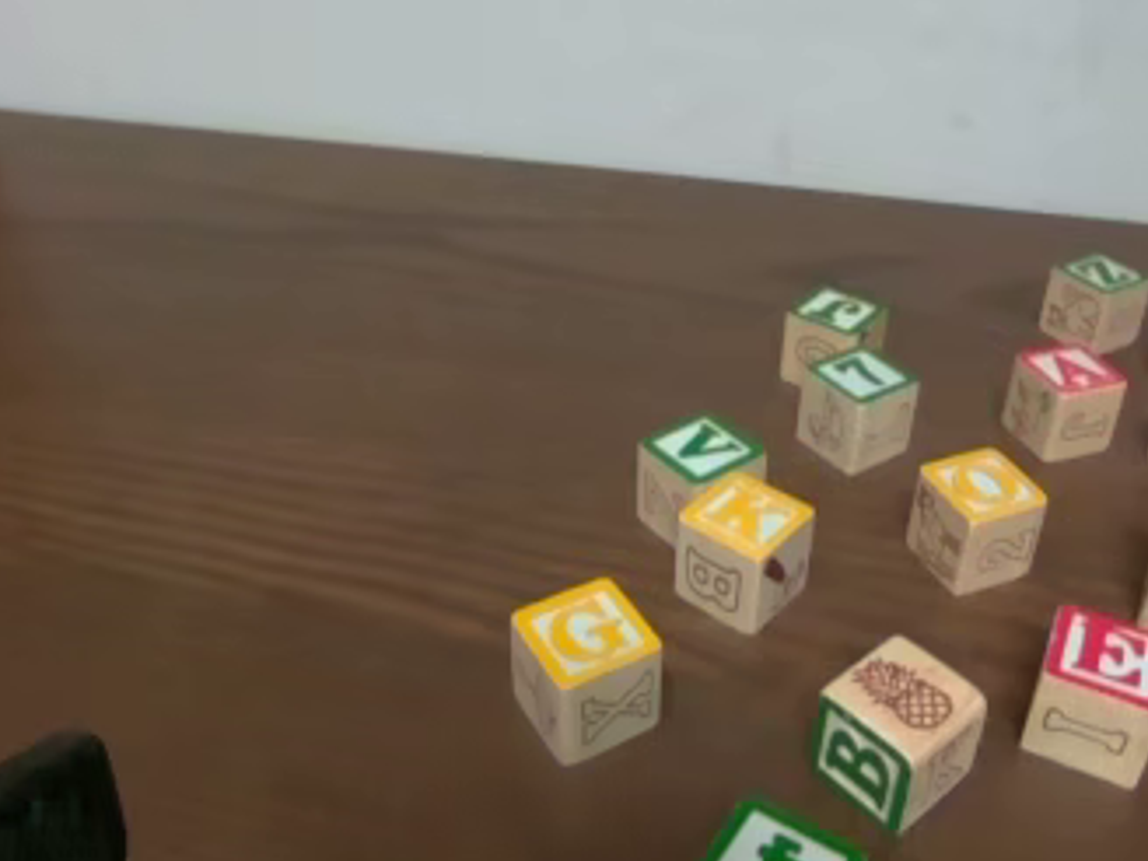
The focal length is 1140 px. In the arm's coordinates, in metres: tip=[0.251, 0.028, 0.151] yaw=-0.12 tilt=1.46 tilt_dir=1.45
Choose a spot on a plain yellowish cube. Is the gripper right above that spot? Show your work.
Plain yellowish cube: pixel (981, 502)
Going straight down, the gripper lands: below the image
Gap right in the image ≈ 0.102 m
Gap up in the image ≈ 0.209 m
Image right, in the arm's axes = (cos(yaw), sin(yaw)) = (cos(-0.12), sin(-0.12)) = (0.993, -0.120)
Image up, in the arm's axes = (-sin(yaw), cos(yaw)) = (0.120, 0.993)
Move = gap right × image right + gap up × image up = 0.102 × (0.993, -0.120) + 0.209 × (0.120, 0.993) = (0.126, 0.195) m
New position = tip + move = (0.251, 0.028) + (0.126, 0.195) = (0.377, 0.223) m
Length of the move = √(0.126² + 0.195²) = 0.232 m
Lined up (within 0.02 m)? 0.232 ≥ 0.02, so no
